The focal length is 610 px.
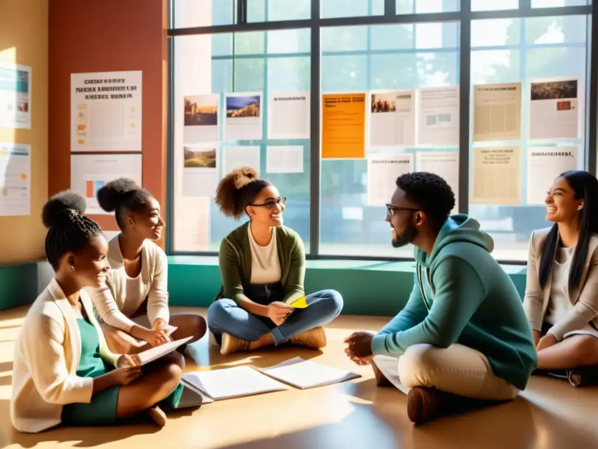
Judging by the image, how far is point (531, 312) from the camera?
3.32 meters

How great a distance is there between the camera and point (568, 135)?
477 centimetres

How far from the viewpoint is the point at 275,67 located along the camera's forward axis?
5.24 metres

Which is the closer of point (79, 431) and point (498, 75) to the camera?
point (79, 431)

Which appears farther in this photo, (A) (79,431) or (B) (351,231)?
(B) (351,231)

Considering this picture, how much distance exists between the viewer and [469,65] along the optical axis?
4863 millimetres

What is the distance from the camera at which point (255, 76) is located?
17.3 ft

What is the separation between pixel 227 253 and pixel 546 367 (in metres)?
1.92

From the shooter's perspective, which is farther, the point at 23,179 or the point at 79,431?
the point at 23,179

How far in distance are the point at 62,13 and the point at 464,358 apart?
4.76m

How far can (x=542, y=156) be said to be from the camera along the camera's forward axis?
4832mm

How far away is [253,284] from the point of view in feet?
12.7

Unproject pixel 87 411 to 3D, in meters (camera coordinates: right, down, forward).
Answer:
(-0.82, 0.72, 2.36)

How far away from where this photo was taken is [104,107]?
538 cm

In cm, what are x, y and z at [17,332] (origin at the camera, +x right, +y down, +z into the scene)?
(-191, 73, 413)

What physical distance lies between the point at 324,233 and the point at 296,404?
266cm

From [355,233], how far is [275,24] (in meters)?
1.89

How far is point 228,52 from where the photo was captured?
5.30m

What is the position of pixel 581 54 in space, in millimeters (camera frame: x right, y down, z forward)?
(2210, -1329, 4754)

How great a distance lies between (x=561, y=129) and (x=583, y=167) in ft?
1.13

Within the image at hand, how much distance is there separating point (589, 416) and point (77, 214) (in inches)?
88.0
